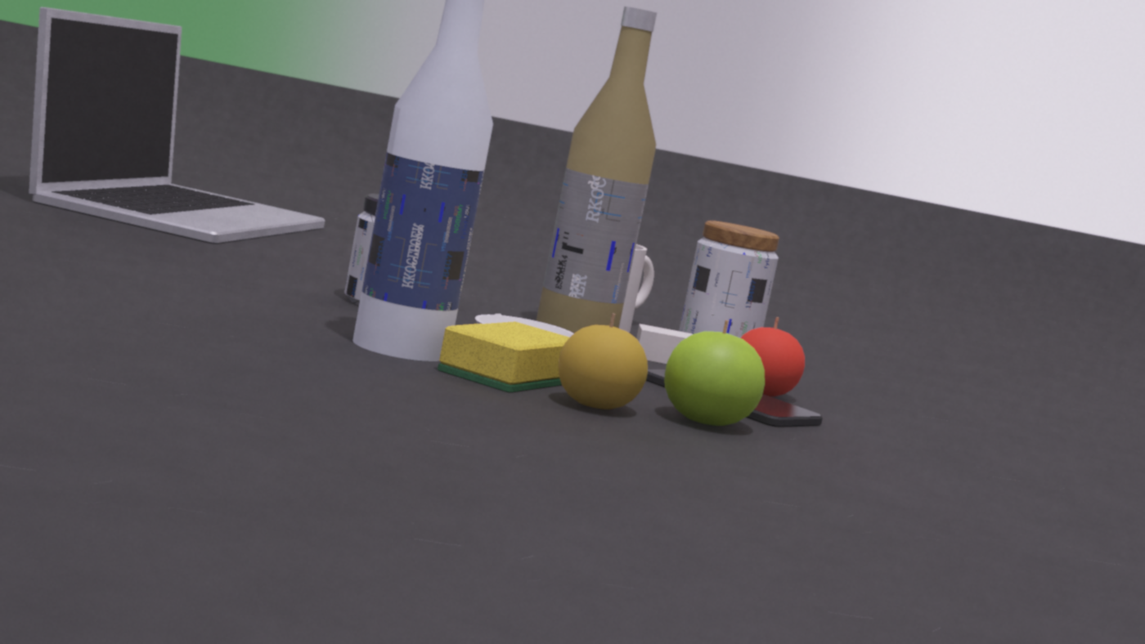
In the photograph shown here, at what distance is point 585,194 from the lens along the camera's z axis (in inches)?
59.61

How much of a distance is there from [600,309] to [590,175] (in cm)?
12.1

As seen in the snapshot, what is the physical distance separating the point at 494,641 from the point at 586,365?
515mm

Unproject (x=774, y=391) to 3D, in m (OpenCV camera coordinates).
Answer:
(0.170, 0.059, 1.432)

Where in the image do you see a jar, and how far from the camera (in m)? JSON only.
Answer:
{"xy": [730, 279], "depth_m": 1.547}

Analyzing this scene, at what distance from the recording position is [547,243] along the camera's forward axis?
228.0 cm

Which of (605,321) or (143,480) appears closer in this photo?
(143,480)

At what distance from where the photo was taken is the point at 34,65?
12.435 ft

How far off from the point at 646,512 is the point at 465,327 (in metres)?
0.339

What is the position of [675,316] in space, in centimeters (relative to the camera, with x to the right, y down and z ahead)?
(11.1, -0.6, 182.8)

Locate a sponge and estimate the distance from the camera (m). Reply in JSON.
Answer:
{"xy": [503, 355], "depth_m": 1.250}

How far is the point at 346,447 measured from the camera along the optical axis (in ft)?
3.281

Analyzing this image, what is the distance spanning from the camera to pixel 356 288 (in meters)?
1.493

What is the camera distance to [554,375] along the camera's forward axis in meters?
1.302

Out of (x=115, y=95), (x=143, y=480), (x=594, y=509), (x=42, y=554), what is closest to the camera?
(x=42, y=554)

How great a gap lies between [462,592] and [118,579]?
0.514 ft

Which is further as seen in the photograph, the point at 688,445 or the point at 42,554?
the point at 688,445

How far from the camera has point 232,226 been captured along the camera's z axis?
68.88 inches

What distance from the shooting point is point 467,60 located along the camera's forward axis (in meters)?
1.289
